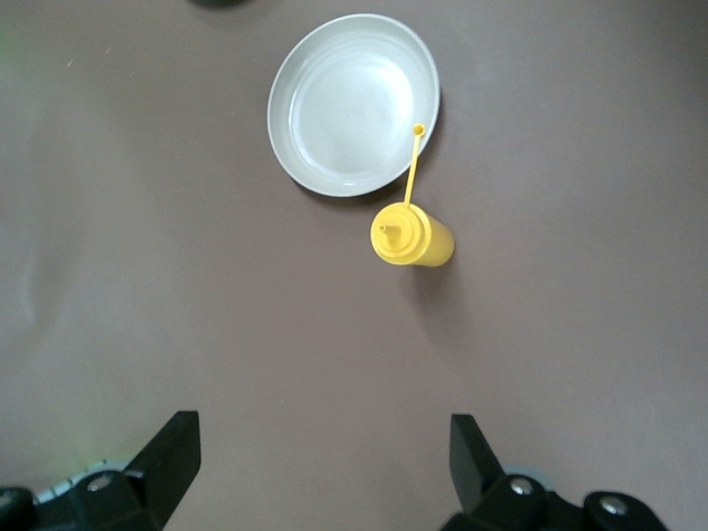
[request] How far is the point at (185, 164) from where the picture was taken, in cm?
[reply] About 56.7 cm
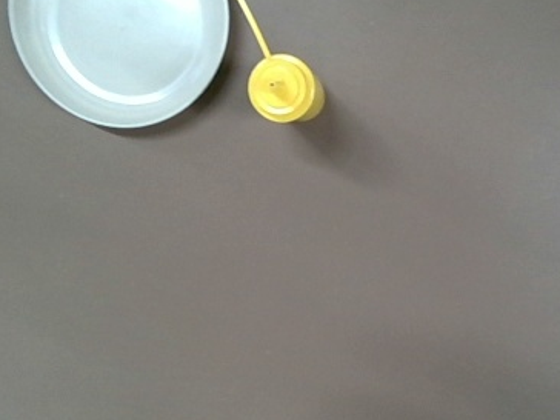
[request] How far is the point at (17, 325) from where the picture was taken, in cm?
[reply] About 63.6 cm
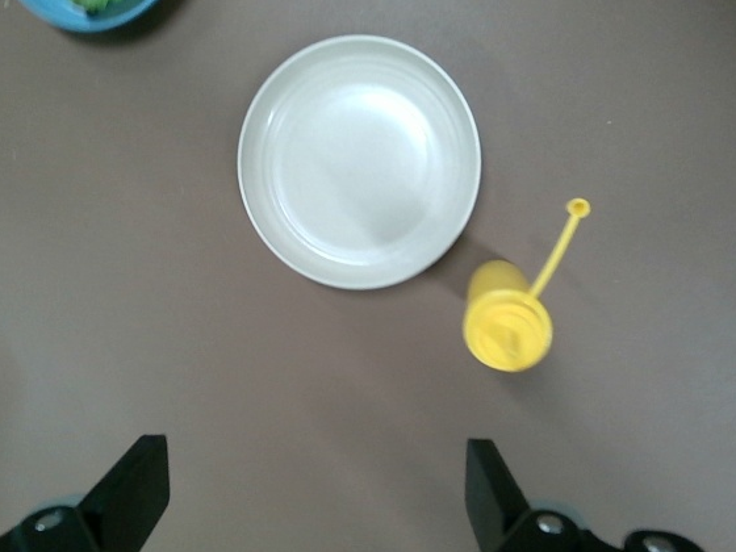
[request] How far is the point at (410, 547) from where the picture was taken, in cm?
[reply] About 47.6 cm
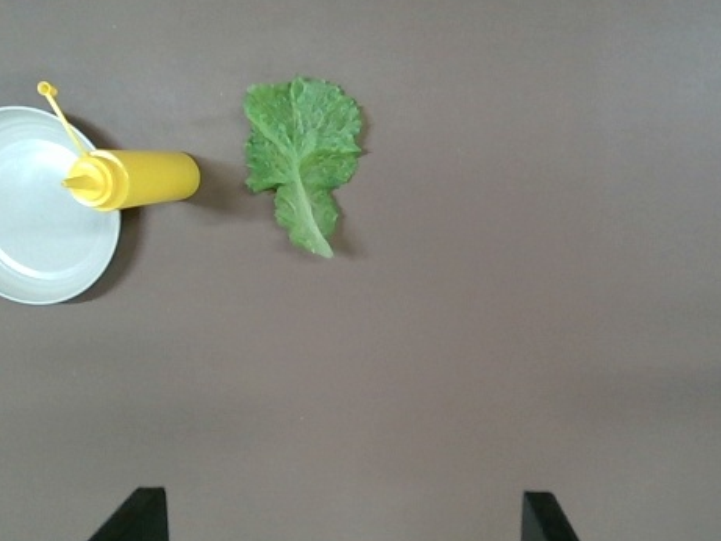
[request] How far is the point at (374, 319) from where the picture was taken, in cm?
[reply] About 60.6 cm
